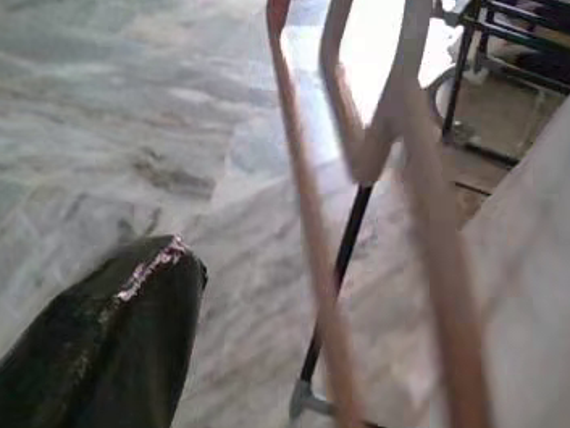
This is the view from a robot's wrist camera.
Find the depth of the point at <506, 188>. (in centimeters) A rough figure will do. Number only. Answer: 36
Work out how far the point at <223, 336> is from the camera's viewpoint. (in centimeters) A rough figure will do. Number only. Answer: 101
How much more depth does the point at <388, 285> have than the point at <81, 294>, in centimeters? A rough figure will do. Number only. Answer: 104
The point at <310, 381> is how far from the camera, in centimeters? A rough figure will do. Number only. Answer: 89
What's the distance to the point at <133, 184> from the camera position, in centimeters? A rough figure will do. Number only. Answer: 127
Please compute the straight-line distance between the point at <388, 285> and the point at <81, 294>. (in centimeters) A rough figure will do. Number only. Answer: 106
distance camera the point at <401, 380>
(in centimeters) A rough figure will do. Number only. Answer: 97
